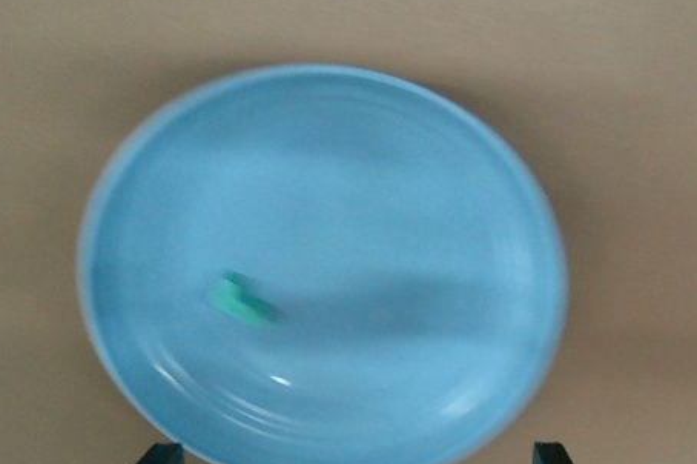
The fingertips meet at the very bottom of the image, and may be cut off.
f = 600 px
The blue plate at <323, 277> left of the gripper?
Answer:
yes
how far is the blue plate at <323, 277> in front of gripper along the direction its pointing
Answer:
about 103 mm
